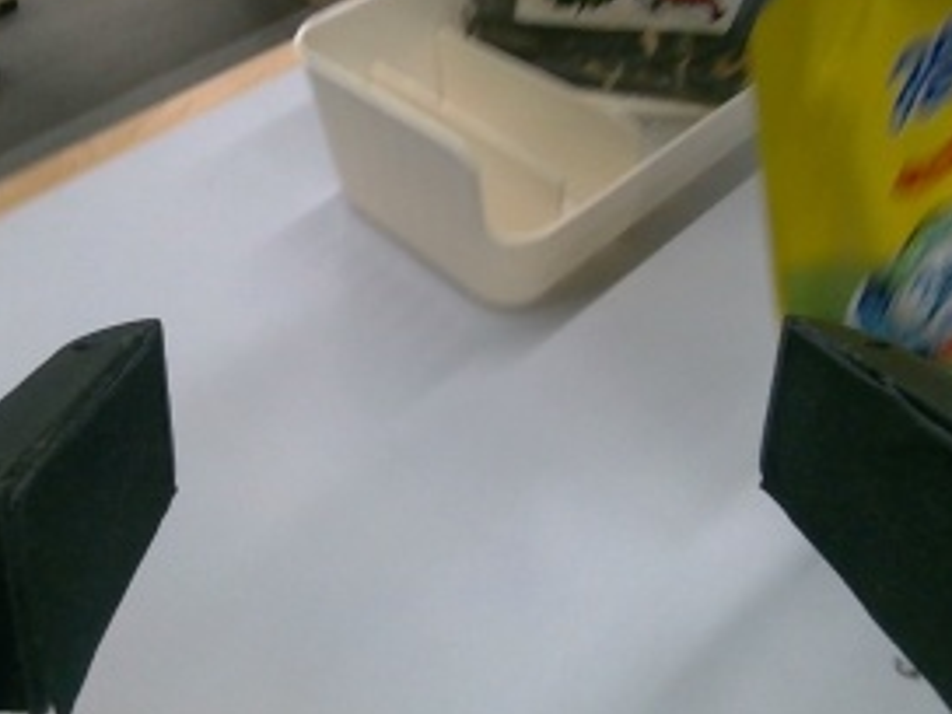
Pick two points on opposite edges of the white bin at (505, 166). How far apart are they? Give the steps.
True span ≈ 17.5 cm
Edge pixels: (298, 42), (647, 213)
Span in the image = √((647 − 298)² + (213 − 42)²) = 389 px
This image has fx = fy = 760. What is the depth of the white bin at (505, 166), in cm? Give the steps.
Depth = focal length × true span ÷ span in the image = 760 × 17.5 ÷ 389 = 34.2 cm
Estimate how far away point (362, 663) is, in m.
0.24
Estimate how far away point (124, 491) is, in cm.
8.3
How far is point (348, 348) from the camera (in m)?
0.33
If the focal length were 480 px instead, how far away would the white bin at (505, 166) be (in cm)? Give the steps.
Depth = focal length × true span ÷ span in the image = 480 × 17.5 ÷ 389 = 21.6 cm
